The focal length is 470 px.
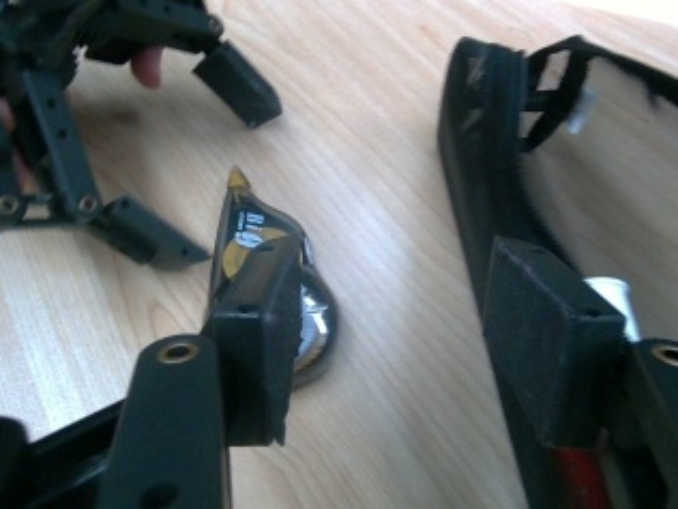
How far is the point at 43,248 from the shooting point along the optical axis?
194 millimetres

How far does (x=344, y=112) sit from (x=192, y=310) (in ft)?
0.444

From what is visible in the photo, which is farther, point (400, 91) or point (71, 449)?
point (400, 91)

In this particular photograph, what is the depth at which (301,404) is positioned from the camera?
0.167 metres

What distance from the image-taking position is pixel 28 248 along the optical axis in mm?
194

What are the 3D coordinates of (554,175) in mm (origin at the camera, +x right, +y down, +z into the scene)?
(112, -41, 238)

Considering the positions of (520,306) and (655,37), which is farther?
(655,37)

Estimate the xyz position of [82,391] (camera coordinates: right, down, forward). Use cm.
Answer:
(-9.0, 4.8, 16.4)

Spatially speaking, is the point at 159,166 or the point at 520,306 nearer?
the point at 520,306

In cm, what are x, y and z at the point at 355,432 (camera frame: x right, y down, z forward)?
(0.6, 6.2, 16.3)

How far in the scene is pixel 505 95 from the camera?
151 millimetres

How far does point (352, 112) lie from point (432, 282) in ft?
0.361

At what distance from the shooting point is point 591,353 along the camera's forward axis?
73mm

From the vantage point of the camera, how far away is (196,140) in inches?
9.21

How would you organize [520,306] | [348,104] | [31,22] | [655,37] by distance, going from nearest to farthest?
[520,306], [31,22], [348,104], [655,37]

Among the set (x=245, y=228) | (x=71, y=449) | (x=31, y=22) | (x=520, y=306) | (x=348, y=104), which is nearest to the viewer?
(x=71, y=449)

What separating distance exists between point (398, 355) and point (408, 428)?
0.090 ft

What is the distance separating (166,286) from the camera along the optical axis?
18.9 cm

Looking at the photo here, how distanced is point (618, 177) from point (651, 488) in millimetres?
223

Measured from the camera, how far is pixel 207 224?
207 millimetres

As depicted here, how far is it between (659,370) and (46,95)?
0.173 meters

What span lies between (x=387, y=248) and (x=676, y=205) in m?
0.157

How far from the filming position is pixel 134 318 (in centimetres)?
18.0
